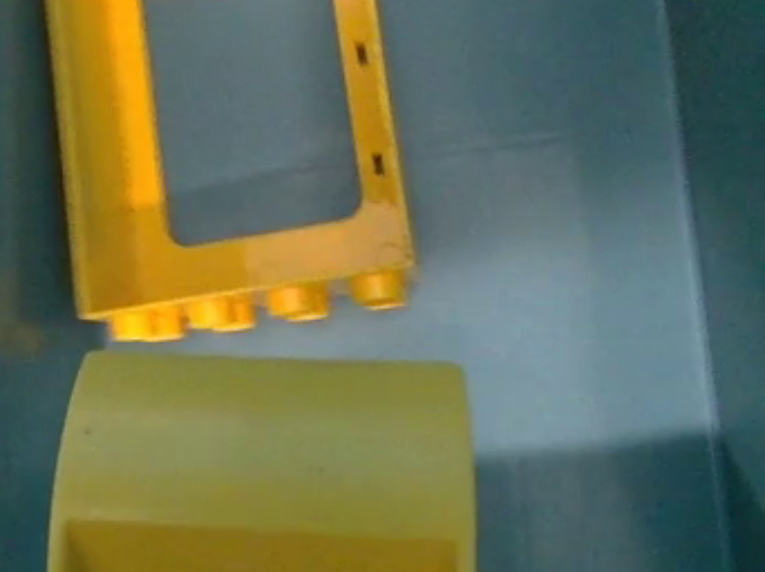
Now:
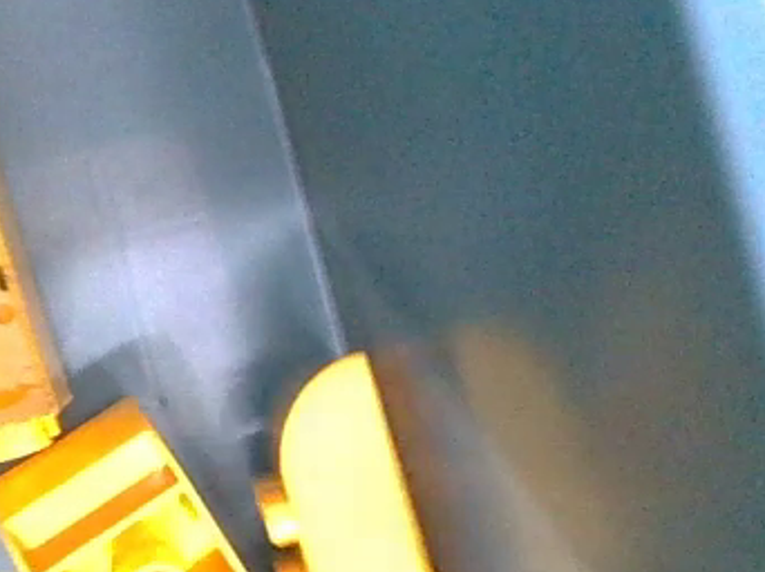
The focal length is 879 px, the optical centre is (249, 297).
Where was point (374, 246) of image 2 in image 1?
[753, 164]
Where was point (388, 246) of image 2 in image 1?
out of view
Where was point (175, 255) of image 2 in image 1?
[541, 169]
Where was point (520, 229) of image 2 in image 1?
out of view
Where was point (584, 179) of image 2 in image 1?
out of view
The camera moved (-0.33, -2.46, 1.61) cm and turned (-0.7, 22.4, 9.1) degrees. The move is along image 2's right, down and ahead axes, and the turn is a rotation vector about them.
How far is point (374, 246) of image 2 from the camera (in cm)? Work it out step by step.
Same point in image 1: (753, 164)
Lens distortion: small
Without the rotation = (753, 164) rotated by (0.7, -22.4, -9.1) degrees = (342, 126)
Shift in y = 126 - 246 = -120 px
Pixels from centre = 126 - 297 = -171 px
Depth = (focal length × move down - pixels from centre × move ahead) / shift = (879 × (-2.46) - (-171) × 1.61) / (-120) = (-2162.34 - (-275.31)) / (-120) = -1887.03 / (-120) = 15.7 cm
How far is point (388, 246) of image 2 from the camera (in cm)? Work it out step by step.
Same point in image 1: out of view, so can't triangulate
Depth by eye ≈ 14.9 cm
